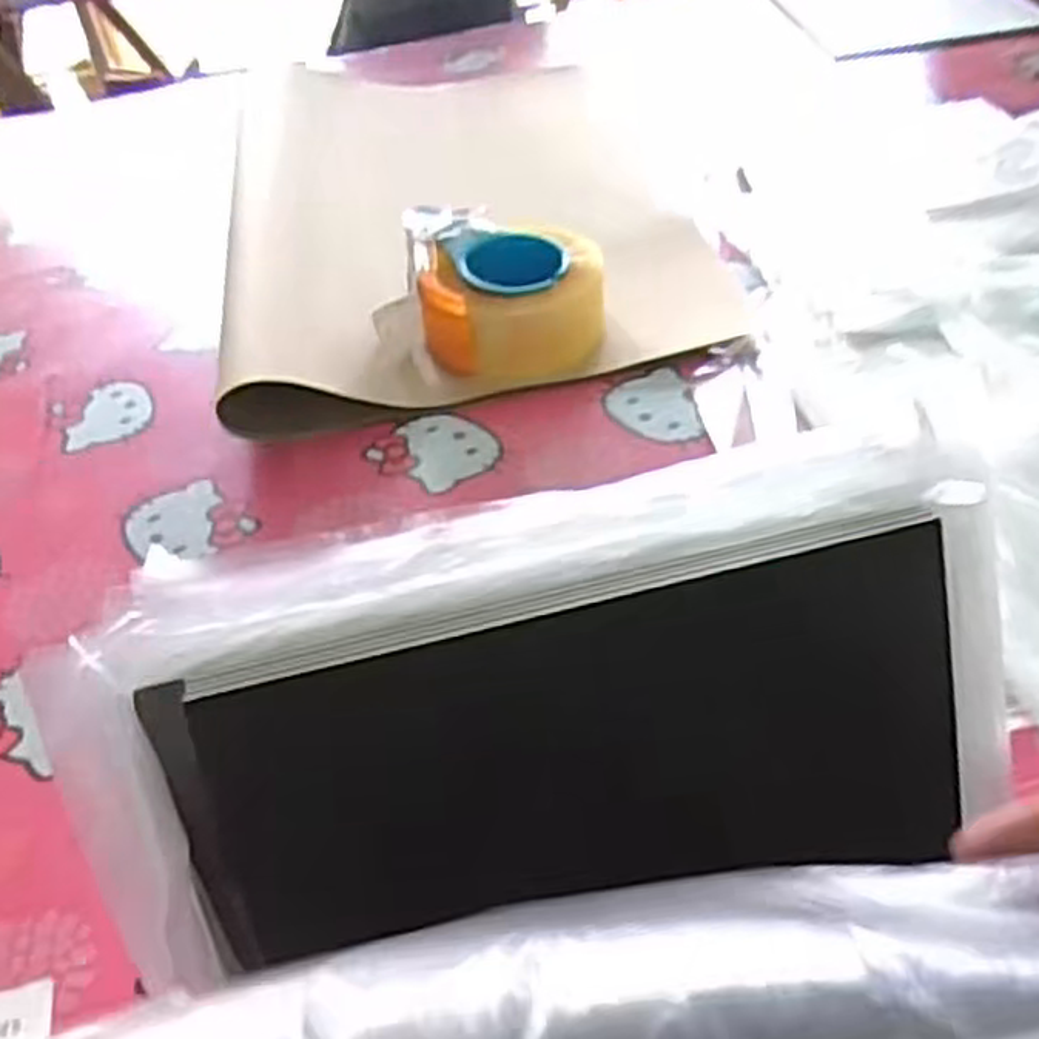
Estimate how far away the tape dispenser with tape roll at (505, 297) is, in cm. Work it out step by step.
Edge pixels: (412, 286), (604, 286)
Real size ≈ 13.8 cm
Size in pixels = 604 - 412 = 192 px
Focal length ≈ 1020 px
Distance from the camera = focal length × real size / size in pixels = 1020 × 13.8 / 192 = 73.3 cm
